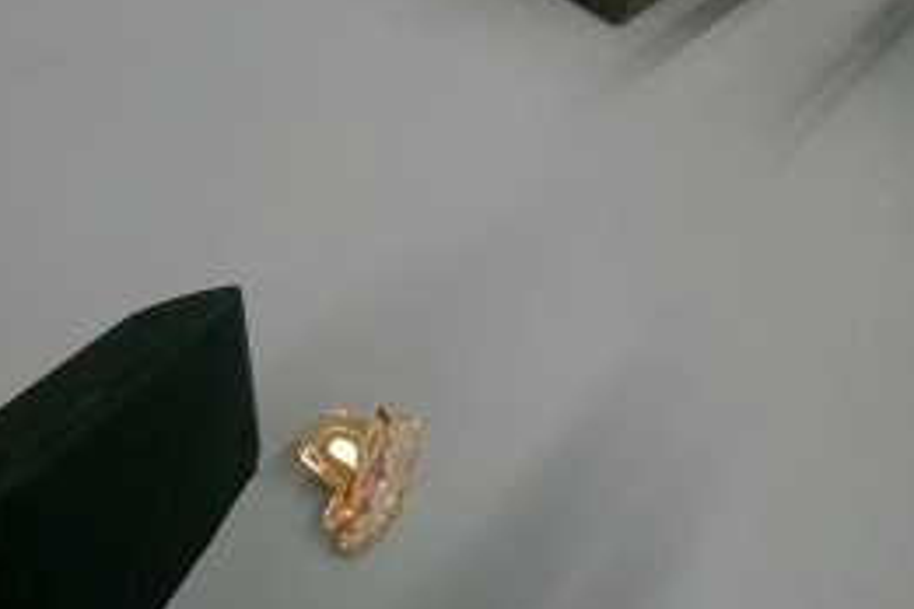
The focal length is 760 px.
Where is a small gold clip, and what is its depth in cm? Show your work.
Location: (358, 474)
Edges: (357, 414), (357, 551)
Size in the image = 551 - 414 = 137 px
Real size ≈ 3.5 cm
Depth = focal length · real size / size in the image = 760 · 3.5 / 137 = 19.4 cm
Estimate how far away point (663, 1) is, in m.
0.37
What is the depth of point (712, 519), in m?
0.22
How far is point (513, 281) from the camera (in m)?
0.26
